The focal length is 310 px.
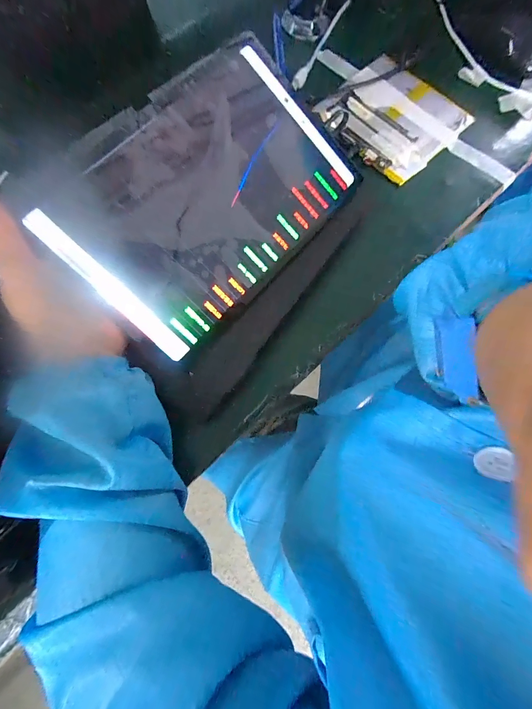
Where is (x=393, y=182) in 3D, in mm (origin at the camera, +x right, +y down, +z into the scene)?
(127, -170, 308)

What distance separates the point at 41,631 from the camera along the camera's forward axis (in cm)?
16.3

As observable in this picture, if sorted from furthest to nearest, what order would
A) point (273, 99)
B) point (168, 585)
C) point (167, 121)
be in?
point (273, 99)
point (167, 121)
point (168, 585)

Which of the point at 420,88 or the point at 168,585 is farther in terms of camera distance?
the point at 420,88

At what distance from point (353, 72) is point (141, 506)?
1.535ft

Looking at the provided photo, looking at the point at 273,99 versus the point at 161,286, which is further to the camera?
the point at 273,99

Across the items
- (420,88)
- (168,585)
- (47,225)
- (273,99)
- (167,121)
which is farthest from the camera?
(420,88)

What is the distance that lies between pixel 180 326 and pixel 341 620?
198 mm

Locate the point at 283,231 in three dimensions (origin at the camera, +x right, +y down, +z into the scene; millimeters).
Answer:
(15, -103, 260)

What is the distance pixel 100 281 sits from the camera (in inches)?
8.58

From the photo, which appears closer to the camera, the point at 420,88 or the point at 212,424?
the point at 212,424

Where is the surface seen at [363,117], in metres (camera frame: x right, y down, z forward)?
(0.102, -0.248, 0.325)

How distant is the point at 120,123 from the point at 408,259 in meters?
0.258

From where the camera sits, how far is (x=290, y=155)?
26.3 centimetres

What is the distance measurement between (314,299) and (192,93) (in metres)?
0.182

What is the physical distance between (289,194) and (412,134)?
16.9cm

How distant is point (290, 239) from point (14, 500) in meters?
0.252

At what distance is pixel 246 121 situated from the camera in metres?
0.253

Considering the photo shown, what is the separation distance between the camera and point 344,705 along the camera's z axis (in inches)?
4.68

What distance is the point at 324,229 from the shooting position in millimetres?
270

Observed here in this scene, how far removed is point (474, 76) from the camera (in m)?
0.341

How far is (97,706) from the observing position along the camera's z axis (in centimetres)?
14.4

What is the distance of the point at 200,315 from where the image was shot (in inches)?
9.40
